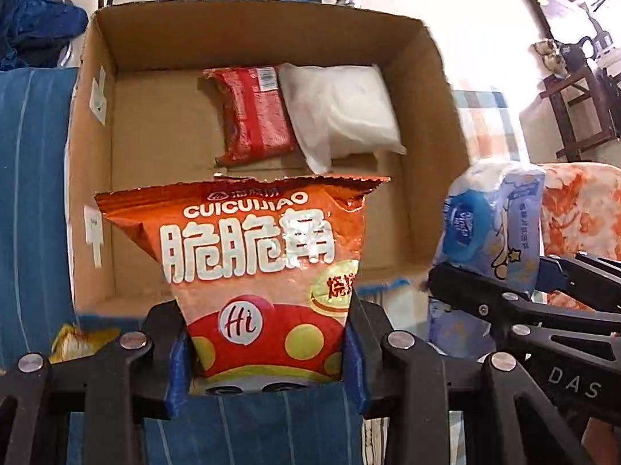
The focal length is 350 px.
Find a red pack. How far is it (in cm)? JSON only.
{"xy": [259, 131], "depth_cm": 34.5}
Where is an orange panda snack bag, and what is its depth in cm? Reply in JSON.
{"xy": [259, 260], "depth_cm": 9.0}
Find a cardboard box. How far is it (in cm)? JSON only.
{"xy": [145, 112], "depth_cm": 35.6}
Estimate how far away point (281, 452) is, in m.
0.303
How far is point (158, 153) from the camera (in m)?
0.350
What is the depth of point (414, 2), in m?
1.516
